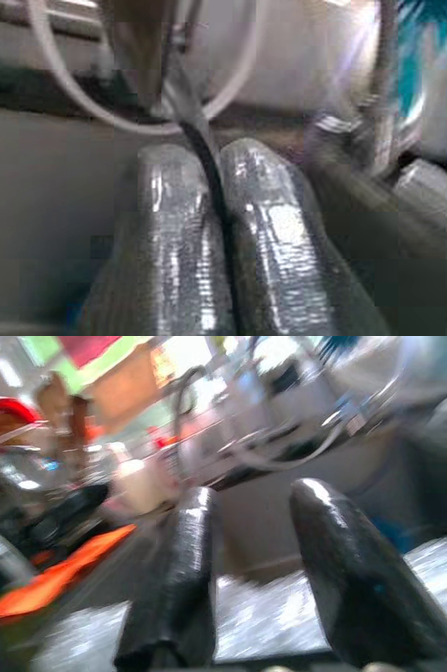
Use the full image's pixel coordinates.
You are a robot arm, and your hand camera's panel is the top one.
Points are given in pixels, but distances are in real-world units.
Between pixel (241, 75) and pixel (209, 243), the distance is 48.1 cm.
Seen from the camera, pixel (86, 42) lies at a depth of 43.4 cm.
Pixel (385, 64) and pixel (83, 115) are 22.3 cm apart.
